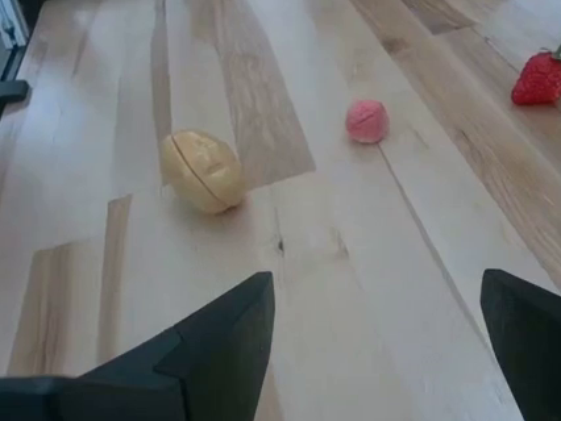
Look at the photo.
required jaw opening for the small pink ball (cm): 2.7
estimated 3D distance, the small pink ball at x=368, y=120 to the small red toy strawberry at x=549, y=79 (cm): 11.9
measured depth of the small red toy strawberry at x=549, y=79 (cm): 27.0
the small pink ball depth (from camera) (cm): 27.1
